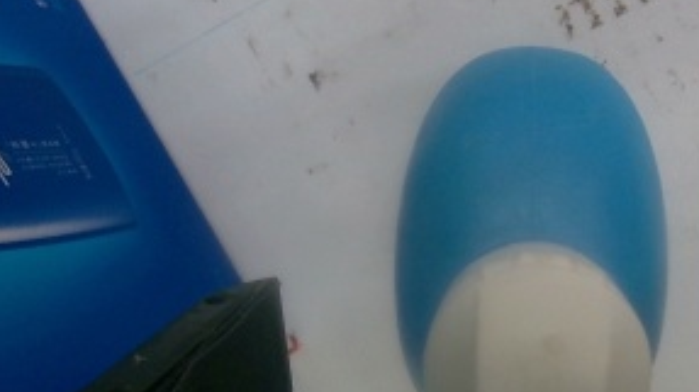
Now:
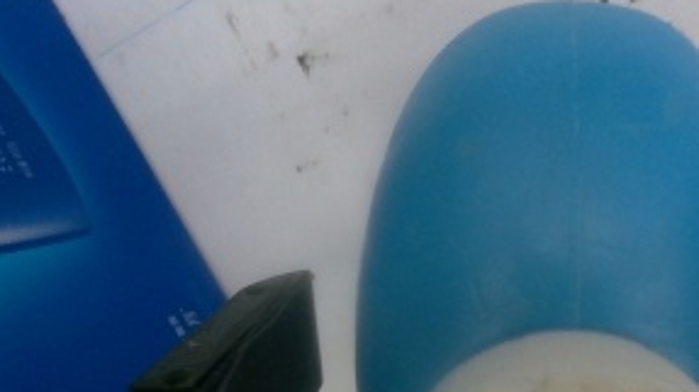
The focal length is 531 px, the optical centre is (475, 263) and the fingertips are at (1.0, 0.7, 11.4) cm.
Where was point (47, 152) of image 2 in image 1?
[100, 157]
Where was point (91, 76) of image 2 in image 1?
[128, 92]
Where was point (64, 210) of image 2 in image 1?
[115, 206]
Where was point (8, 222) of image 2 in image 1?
[75, 215]
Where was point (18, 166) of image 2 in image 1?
[80, 169]
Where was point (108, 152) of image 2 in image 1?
[145, 158]
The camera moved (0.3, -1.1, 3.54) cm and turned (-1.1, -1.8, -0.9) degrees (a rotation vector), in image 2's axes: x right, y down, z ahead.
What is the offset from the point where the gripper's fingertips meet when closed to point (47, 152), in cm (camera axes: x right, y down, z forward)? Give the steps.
In image 1: (100, 157)
Lens distortion: small
Corrected for the turn = (100, 157) rotated by (1.1, 1.8, 0.9) degrees = (125, 143)
Shift in x = 125 - 47 = 78 px
Pixels from centre = 125 - 475 = -350 px
Depth = (focal length * move right - pixels from centre * move ahead) / shift = (531 * 0.3 - (-350) * 3.54) / 78 = (159.3 - (-1239)) / 78 = 1398.3 / 78 = 17.9 cm
Right of the camera: about -14.6 cm
Down from the camera: about -3.8 cm
Offset = (right, down, depth) - fingertips = (-14.6, -3.8, 17.9) - (1.0, 0.7, 11.4) = (-15.6, -4.5, 6.5) cm
Would closing now pinch that exact spot? no
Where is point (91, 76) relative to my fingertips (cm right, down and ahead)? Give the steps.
In image 1: (128, 92)
Lens distortion: small
Corrected for the turn = (128, 92) rotated by (1.1, 1.8, 0.9) degrees = (152, 79)
Shift in x = 152 - 91 = 61 px
Pixels from centre = 152 - 475 = -323 px
Depth = (focal length * move right - pixels from centre * move ahead) / shift = (531 * 0.3 - (-323) * 3.54) / 61 = (159.3 - (-1143.42)) / 61 = 1302.72 / 61 = 21.4 cm
Right of the camera: about -15.7 cm
Down from the camera: about -7.6 cm
Offset = (right, down, depth) - fingertips = (-15.7, -7.6, 21.4) - (1.0, 0.7, 11.4) = (-16.7, -8.3, 10.0) cm
Would closing now pinch that exact spot? no
